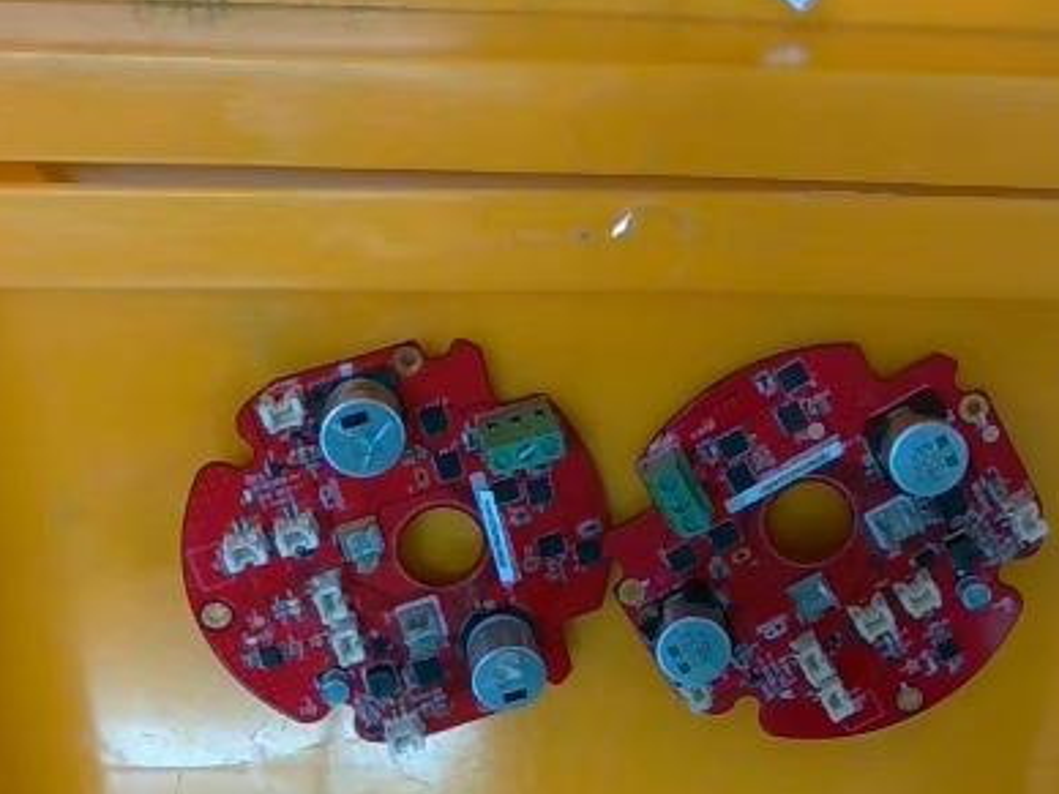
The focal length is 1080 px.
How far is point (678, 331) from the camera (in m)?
0.23
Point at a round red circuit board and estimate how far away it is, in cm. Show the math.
Pixel: (918, 587)
Edge pixels: (642, 634), (1013, 449)
Span in pixels = sqrt((1013 - 642)**2 + (634 - 449)**2) = 415 px
True span ~ 9.0 cm
Distance from the camera = focal length * true span / span in pixels = 1080 * 9.0 / 415 = 23.4 cm
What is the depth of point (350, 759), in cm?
26.6
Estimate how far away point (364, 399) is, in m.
0.20
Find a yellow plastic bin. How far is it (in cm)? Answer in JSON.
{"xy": [563, 121], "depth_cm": 14.7}
